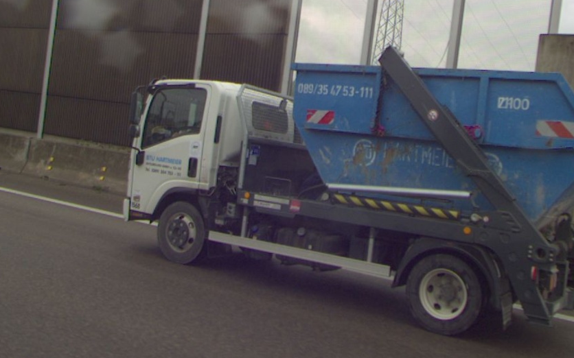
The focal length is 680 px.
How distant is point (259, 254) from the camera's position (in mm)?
7876

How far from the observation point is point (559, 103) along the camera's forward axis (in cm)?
624

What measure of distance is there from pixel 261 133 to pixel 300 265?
4.95 feet

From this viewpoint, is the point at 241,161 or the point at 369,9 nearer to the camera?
the point at 241,161

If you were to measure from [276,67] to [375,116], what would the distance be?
9.56 m

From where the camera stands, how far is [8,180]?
51.5 ft

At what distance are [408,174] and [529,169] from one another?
126cm

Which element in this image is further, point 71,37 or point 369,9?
point 71,37

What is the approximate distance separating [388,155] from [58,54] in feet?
53.6

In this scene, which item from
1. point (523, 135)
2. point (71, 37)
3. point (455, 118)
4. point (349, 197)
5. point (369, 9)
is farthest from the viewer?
point (71, 37)

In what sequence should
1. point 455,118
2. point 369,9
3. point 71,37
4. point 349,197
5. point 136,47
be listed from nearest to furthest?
1. point 455,118
2. point 349,197
3. point 369,9
4. point 136,47
5. point 71,37

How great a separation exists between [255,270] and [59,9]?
50.4 feet

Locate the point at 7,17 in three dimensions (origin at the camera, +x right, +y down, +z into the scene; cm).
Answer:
(-922, -515, 2214)

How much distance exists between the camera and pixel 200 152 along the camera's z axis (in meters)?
8.17

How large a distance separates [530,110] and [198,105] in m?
3.81

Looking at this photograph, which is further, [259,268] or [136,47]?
[136,47]

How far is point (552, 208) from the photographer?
6.06m

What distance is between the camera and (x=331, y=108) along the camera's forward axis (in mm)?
9142

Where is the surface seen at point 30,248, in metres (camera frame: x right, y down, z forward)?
(-2.95, 0.77, 7.81)

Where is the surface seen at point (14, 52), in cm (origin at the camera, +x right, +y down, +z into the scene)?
(-888, -397, 2186)

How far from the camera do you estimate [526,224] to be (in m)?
6.20

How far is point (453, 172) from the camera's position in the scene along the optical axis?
264 inches

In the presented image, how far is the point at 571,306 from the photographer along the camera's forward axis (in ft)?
20.6
